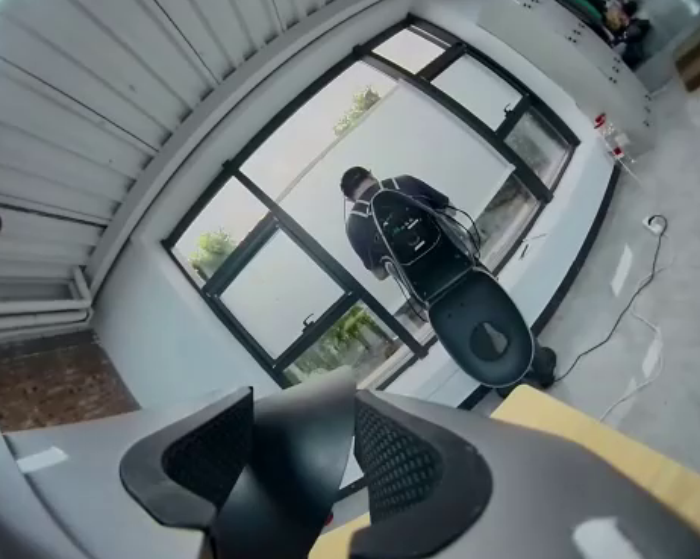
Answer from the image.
<question>Could you check if the spot at x=123, y=182 is closer to the camera than 2 ft? Reply YES or NO.</question>
<answer>NO</answer>
<question>Next, the distance between the spot at x=326, y=178 and the spot at x=123, y=182. Report lengths in feet.</question>
<answer>5.4</answer>
<question>i need the depth for the spot at x=197, y=314
Report lengths in feet.</question>
<answer>4.6</answer>
<question>What's the distance to the spot at x=178, y=156 from the camera position? Report lengths in feet.</question>
<answer>4.2</answer>
